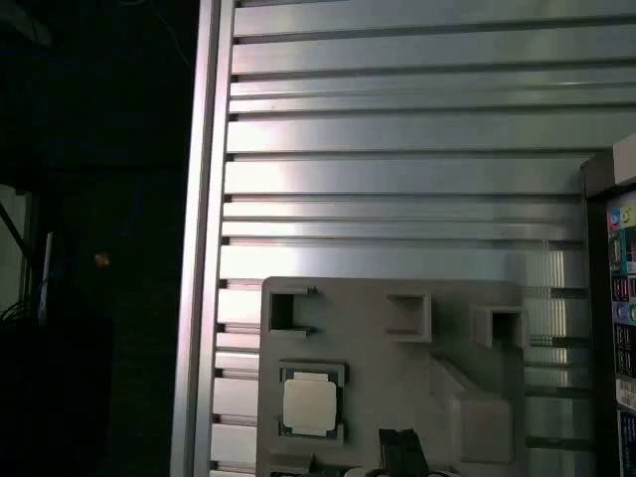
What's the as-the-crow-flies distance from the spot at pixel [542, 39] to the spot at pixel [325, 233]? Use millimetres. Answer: Looks like 256 millimetres.
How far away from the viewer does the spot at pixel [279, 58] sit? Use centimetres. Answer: 37.2 centimetres, roughly.
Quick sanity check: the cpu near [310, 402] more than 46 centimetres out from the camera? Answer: no
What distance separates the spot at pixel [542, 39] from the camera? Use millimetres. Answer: The spot at pixel [542, 39] sits about 342 millimetres away.
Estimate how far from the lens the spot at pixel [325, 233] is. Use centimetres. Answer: Estimated at 35.1 centimetres.
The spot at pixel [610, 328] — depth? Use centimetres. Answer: Around 29.7 centimetres.
